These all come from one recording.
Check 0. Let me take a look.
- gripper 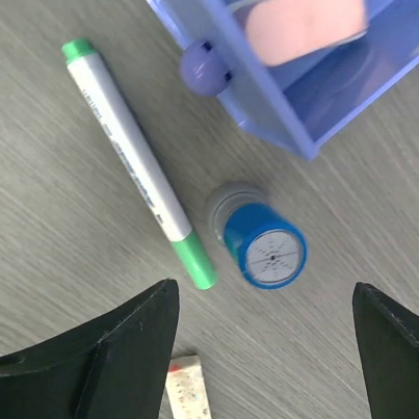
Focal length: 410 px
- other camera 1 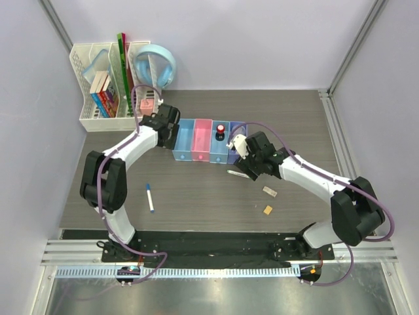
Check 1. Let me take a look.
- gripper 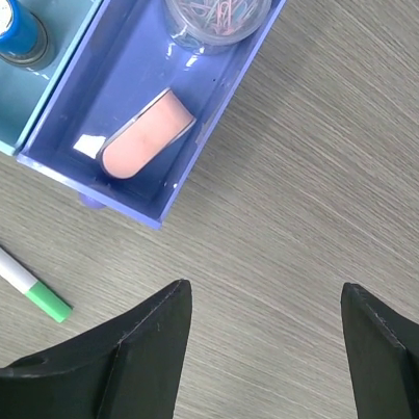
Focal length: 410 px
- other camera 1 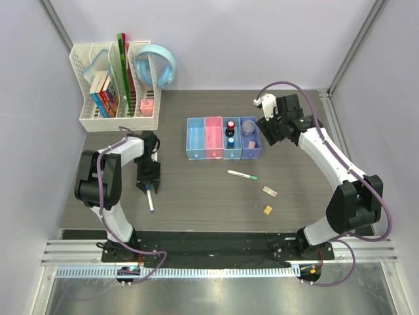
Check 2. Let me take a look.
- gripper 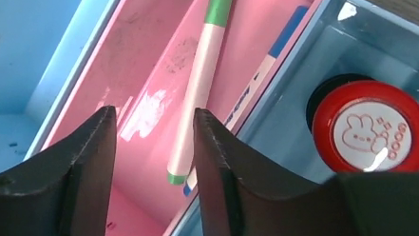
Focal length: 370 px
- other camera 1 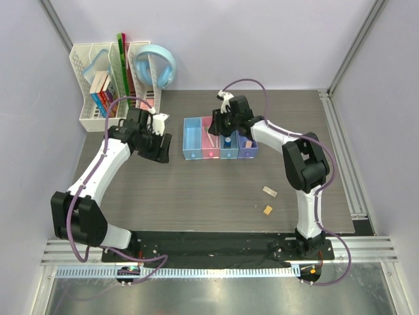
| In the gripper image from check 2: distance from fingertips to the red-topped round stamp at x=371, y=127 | 8 cm |
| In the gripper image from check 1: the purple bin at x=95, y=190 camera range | 20 cm |
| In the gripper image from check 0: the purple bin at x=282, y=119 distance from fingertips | 6 cm |
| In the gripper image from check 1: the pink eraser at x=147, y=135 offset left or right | left 7 cm |
